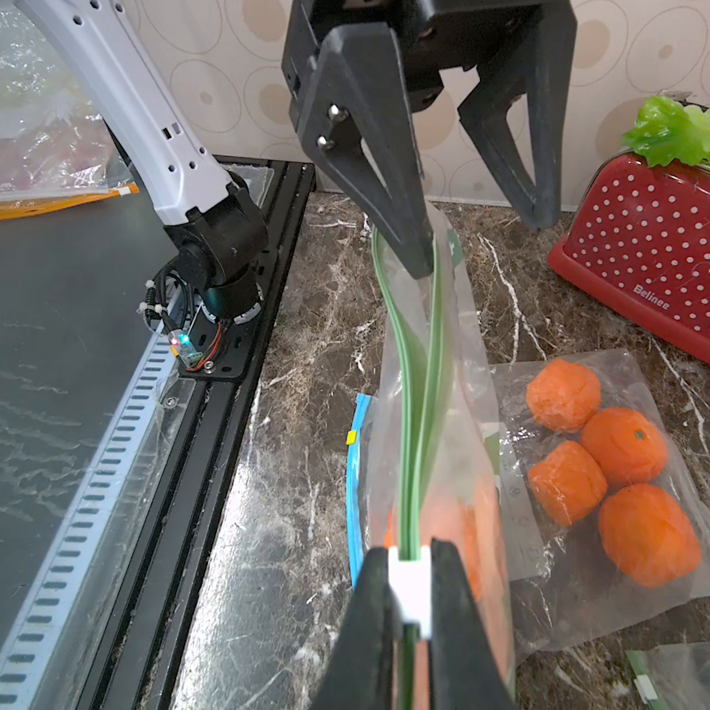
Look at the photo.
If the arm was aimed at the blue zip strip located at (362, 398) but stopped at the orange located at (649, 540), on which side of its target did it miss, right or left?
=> right
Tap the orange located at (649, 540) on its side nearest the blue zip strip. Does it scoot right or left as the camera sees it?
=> right
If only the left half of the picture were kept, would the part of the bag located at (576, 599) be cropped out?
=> yes
